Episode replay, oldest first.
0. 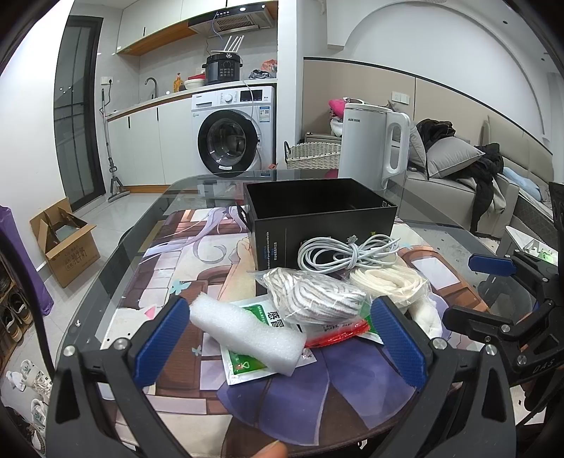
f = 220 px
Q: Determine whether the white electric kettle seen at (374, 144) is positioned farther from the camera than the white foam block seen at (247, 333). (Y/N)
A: Y
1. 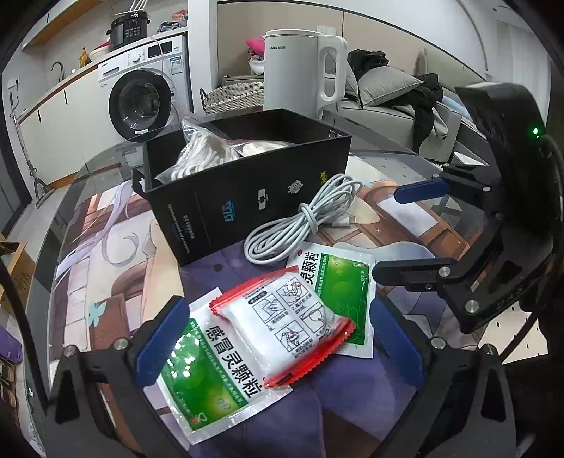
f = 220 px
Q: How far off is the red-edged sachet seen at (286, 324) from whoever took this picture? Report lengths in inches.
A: 4.2 in
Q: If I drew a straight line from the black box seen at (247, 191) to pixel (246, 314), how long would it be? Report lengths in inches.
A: 3.4 in
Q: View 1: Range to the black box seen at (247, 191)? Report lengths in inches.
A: 6.1 in
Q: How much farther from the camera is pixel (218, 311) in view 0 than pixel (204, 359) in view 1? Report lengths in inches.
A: 1.5 in
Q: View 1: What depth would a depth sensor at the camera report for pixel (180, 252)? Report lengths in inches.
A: 5.9 in
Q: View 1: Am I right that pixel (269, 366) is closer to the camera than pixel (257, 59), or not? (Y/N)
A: Y
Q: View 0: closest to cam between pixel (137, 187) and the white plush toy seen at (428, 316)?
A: The white plush toy seen at (428, 316)
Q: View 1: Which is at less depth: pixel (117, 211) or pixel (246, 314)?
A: Pixel (246, 314)
